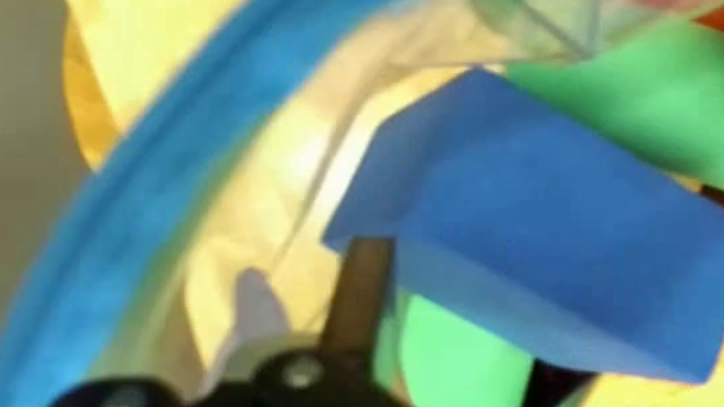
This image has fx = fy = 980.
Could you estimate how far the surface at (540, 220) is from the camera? 7.6 in.
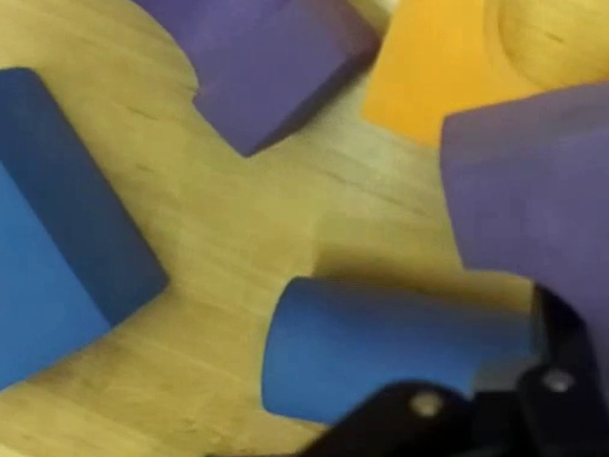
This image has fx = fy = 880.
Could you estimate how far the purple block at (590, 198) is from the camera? 5.5 in.
